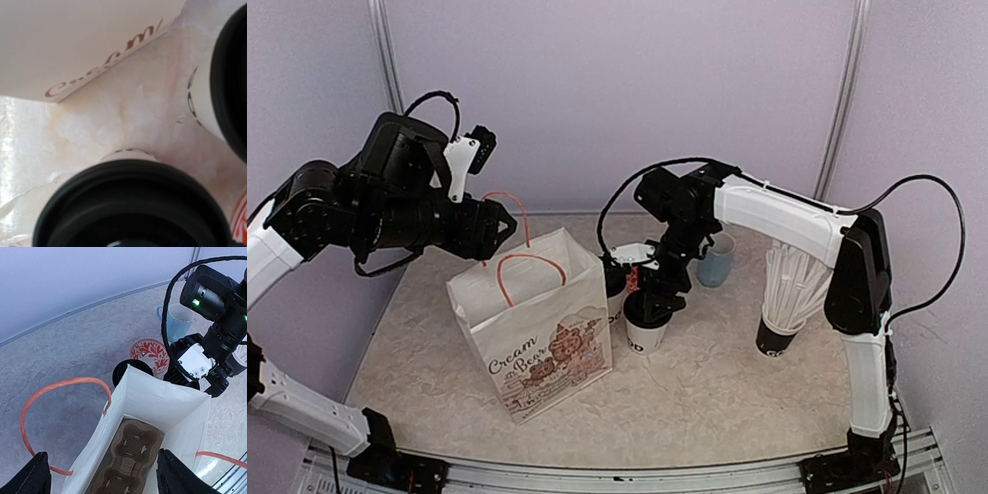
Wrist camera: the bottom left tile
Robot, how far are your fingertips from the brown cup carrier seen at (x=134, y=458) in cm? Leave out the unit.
33
